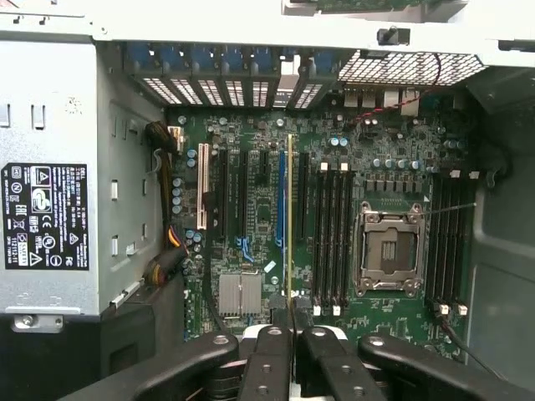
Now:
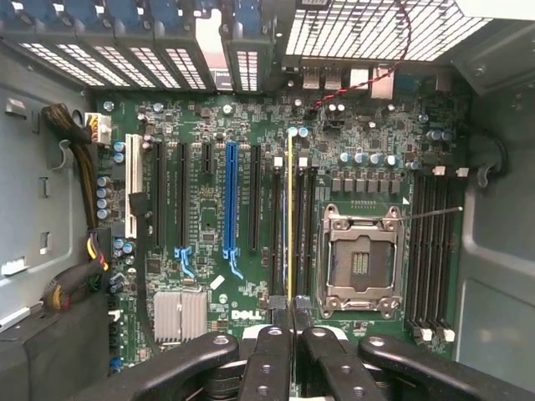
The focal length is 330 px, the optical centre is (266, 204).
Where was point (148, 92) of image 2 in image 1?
[214, 108]
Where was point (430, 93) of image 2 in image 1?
[447, 110]
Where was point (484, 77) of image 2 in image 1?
[493, 101]
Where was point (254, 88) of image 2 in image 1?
[305, 107]
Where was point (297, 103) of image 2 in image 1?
[339, 118]
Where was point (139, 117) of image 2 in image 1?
[209, 129]
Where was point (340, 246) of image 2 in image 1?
[372, 236]
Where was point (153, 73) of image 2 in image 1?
[229, 96]
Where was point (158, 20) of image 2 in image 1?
[255, 62]
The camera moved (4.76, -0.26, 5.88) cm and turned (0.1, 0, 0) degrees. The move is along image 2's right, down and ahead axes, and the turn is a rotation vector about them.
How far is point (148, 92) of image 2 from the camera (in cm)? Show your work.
In image 1: (214, 108)
Lens distortion: small
Corrected for the turn = (214, 108) rotated by (-0.1, 0, 0) degrees = (214, 109)
Disparity in x = 214 - 148 = 66 px
Pixels from centre = 214 - 266 = -52 px
Depth = (focal length · move right - pixels from centre · move ahead) / disparity = (330 · 4.76 - (-52) · 5.88) / 66 = (1570.8 - (-305.76)) / 66 = 1876.56 / 66 = 28.4 cm
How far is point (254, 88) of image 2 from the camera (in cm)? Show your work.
In image 1: (305, 107)
Lens distortion: small
Corrected for the turn = (305, 107) rotated by (-0.1, 0, 0) degrees = (305, 108)
Disparity in x = 305 - 254 = 51 px
Pixels from centre = 305 - 266 = 39 px
Depth = (focal length · move right - pixels from centre · move ahead) / disparity = (330 · 4.76 - 39 · 5.88) / 51 = (1570.8 - 229.32) / 51 = 1341.48 / 51 = 26.3 cm
